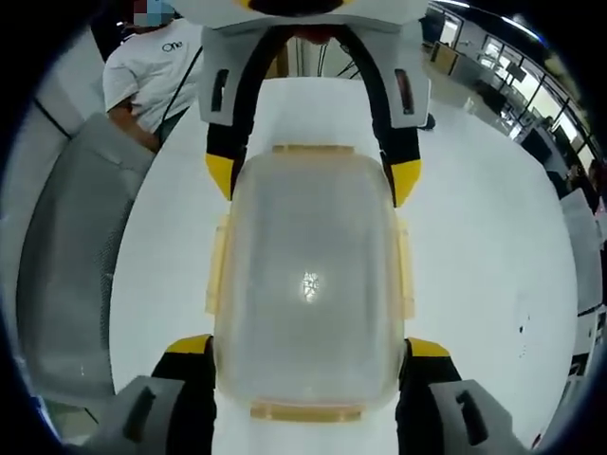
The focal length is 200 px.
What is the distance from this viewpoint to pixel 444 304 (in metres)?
0.168

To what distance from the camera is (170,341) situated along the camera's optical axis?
15.9 cm

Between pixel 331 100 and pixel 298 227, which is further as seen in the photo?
pixel 331 100

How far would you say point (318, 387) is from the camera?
11.4 centimetres

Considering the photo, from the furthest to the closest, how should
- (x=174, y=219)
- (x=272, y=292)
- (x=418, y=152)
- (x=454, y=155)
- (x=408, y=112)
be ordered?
(x=454, y=155) → (x=174, y=219) → (x=272, y=292) → (x=418, y=152) → (x=408, y=112)

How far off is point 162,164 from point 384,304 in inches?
13.95

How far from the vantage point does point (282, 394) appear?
0.364 feet

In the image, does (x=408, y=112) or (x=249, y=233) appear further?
(x=249, y=233)

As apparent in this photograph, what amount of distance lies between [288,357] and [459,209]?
0.267 m

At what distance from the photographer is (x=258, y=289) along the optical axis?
5.74 inches

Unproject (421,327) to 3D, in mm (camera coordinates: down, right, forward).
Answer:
(85, 117, 162)

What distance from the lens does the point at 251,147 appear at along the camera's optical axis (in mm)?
243

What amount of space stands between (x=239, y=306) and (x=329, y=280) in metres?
0.071

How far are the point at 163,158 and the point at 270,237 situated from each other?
264mm

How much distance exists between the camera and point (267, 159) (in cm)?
17.0

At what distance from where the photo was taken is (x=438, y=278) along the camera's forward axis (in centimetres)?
17.8

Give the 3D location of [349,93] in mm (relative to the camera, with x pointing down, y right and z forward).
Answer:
(-284, 86, 296)

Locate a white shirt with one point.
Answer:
(156, 66)
